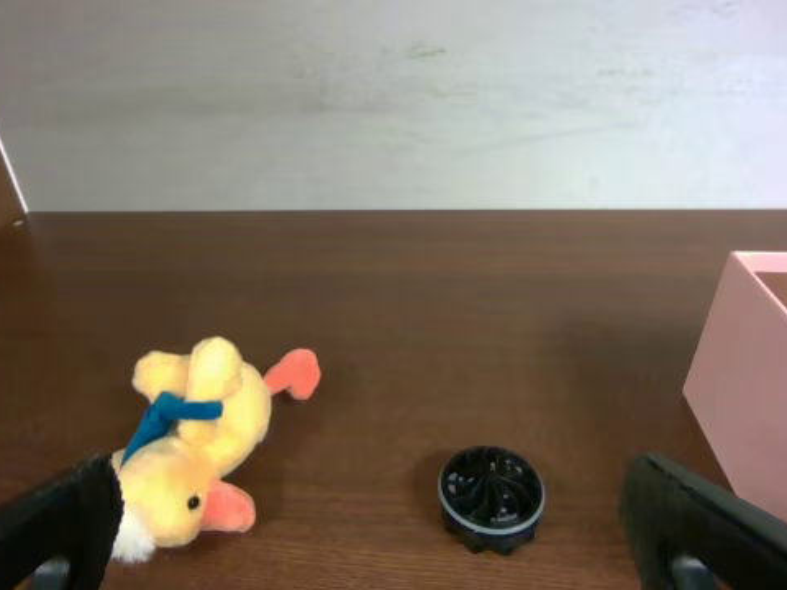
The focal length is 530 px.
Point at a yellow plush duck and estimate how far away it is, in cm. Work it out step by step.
Location: (205, 390)
Edges: (186, 542), (233, 346)
Apparent span = √((233 - 186)² + (542 - 346)²) = 202 px
True span ≈ 9.8 cm
Distance = focal length · true span / apparent span = 530 · 9.8 / 202 = 25.7 cm
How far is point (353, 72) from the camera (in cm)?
55.6
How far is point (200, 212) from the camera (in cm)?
65.9
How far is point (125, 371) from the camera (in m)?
0.40
